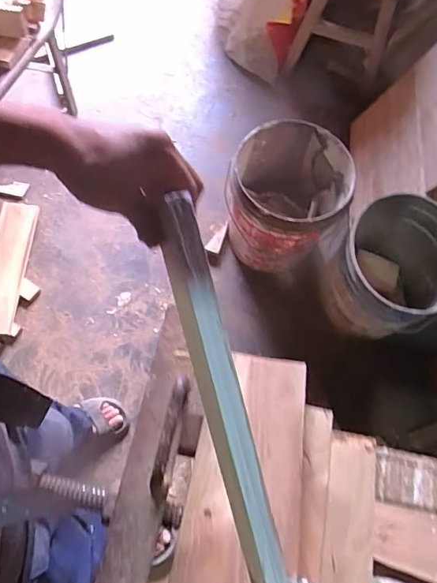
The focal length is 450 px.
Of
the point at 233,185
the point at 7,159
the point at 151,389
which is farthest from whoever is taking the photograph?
the point at 233,185

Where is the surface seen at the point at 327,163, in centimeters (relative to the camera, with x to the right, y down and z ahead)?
(30.7, -36.1, 123.5)

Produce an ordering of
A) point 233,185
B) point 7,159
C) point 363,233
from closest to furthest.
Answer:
point 7,159 < point 233,185 < point 363,233

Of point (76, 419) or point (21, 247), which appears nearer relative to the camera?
point (76, 419)

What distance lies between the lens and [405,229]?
1183 millimetres

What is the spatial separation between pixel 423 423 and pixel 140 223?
121.1 centimetres

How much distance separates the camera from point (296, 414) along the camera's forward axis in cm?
56.0

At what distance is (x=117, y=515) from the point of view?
487 millimetres

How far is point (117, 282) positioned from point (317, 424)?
0.916 metres

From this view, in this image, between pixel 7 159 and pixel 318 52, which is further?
pixel 318 52

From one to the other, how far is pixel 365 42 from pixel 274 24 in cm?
34.1

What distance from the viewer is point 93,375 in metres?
1.271

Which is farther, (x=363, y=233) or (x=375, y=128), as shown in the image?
(x=375, y=128)

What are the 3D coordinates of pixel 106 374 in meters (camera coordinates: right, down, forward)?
(-0.318, 0.230, 1.276)

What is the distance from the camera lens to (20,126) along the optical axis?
31.8cm

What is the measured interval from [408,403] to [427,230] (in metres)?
0.510

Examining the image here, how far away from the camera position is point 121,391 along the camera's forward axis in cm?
126.5

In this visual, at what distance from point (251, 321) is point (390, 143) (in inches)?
26.49

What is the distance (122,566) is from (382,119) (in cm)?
136.8

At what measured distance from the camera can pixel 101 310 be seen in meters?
1.323

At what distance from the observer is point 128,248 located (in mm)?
1404

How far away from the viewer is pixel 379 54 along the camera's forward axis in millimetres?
1544

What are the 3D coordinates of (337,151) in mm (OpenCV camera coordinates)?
(316, -375, 1167)
